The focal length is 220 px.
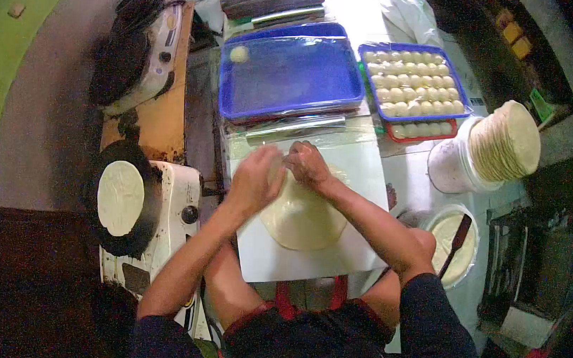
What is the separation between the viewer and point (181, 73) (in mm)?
646

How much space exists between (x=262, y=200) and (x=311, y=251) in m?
0.227

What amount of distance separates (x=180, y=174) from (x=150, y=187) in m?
0.098

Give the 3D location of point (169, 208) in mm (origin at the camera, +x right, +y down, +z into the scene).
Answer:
(-300, 78, 499)

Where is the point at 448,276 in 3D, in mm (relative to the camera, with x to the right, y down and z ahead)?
(542, 318, 517)

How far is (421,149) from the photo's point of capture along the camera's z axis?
958 mm

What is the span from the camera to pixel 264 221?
54.1 centimetres

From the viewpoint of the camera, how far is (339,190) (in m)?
0.441

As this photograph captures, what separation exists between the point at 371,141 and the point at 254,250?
1.352ft

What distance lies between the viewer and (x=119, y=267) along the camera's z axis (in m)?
0.491

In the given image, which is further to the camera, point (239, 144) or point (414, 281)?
point (239, 144)

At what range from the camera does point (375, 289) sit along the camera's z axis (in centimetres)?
49.9

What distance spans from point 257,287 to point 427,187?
2.977ft

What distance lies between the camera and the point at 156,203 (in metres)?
0.500

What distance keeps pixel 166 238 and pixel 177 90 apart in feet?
1.625

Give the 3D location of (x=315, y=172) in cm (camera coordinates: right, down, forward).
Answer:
(6.1, -1.4, 46.0)

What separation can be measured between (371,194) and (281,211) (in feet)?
0.758

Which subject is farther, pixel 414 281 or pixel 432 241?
pixel 432 241

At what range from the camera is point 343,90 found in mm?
530

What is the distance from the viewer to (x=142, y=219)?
1.616 feet

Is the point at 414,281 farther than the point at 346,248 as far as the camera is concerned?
No
